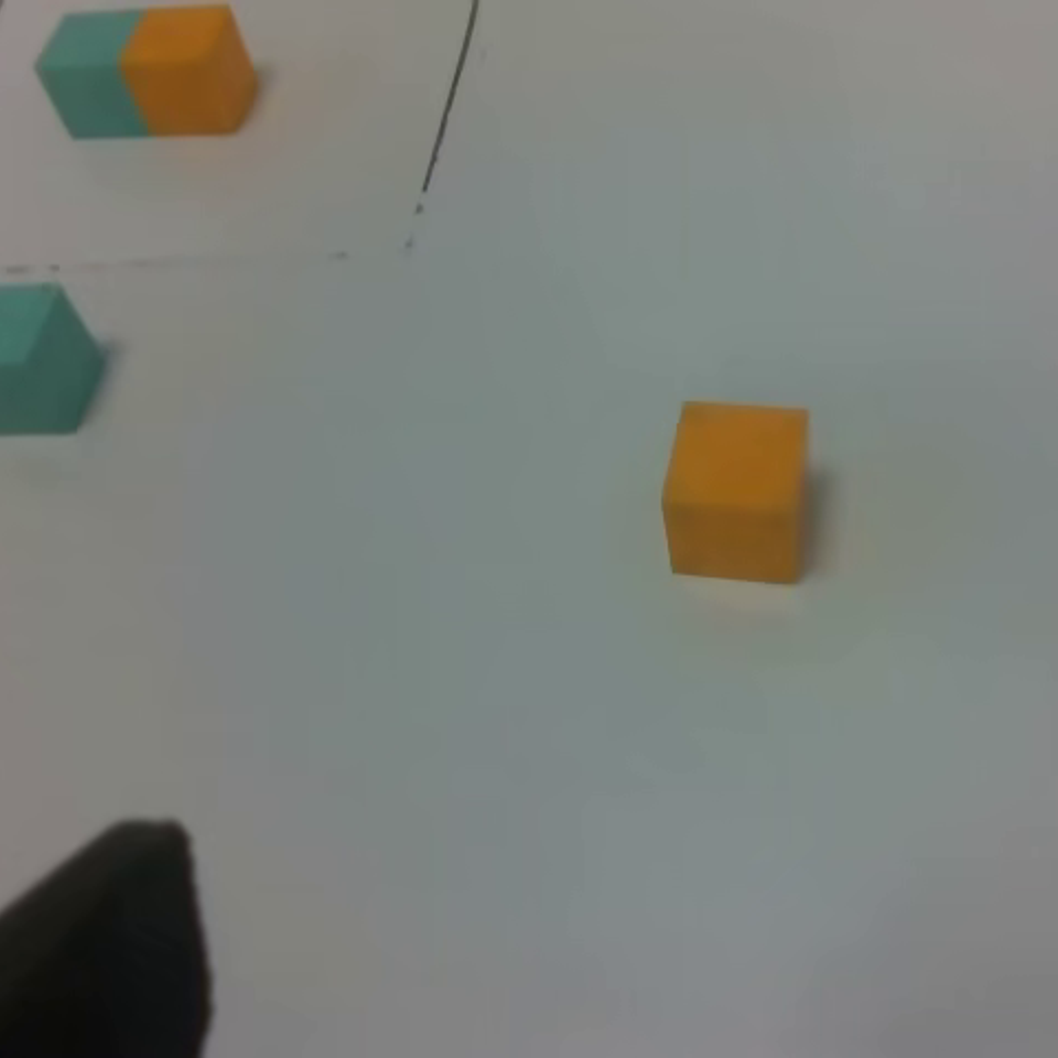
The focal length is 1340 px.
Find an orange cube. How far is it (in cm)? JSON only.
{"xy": [739, 492], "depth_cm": 39.4}
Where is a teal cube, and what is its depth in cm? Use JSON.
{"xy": [9, 355], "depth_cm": 47.3}
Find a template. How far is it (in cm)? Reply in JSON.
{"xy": [142, 71], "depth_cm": 57.2}
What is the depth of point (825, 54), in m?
0.593
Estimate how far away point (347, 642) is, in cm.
42.3
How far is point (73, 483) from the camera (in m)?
0.476
